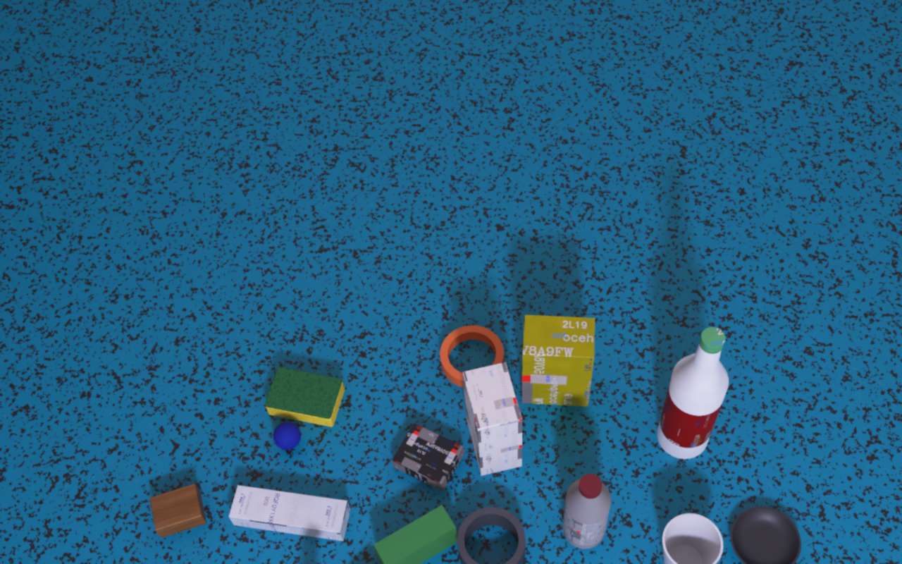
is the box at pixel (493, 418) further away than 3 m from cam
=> No
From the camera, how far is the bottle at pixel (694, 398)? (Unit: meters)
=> Somewhere near 1.45 m.
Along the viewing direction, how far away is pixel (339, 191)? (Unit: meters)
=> It's roughly 1.91 m from the lens.
